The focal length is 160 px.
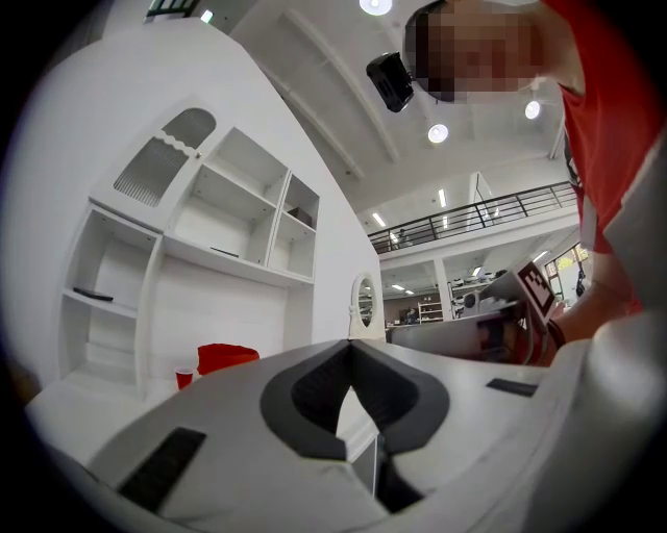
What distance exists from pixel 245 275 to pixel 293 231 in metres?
0.369

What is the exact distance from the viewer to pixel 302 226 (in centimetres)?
85.2

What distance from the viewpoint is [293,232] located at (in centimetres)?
90.8

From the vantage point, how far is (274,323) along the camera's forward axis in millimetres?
832

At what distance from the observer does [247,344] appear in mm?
683

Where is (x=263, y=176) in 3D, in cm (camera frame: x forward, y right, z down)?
(80.7, -44.6, -54.4)

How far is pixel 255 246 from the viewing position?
2.306 feet

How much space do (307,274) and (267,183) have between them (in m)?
0.622

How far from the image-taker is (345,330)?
134.7cm

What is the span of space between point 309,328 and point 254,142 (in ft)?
3.258

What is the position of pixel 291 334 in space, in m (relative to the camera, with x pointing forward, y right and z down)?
(0.814, -0.260, 0.372)

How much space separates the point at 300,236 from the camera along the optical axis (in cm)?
94.9

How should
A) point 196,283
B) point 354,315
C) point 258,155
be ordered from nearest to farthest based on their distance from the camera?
point 196,283 < point 258,155 < point 354,315

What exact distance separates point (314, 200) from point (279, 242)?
0.359 m

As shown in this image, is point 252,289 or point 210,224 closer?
point 210,224

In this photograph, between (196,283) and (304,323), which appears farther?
(304,323)

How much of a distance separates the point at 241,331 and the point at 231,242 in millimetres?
450

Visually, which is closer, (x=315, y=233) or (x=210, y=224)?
(x=210, y=224)

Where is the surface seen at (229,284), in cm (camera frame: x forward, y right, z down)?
(66.8, -52.1, 8.2)

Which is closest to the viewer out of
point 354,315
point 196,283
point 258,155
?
point 196,283

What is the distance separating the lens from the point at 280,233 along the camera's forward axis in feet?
2.995

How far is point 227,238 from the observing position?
686mm

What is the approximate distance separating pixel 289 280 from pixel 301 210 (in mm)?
403
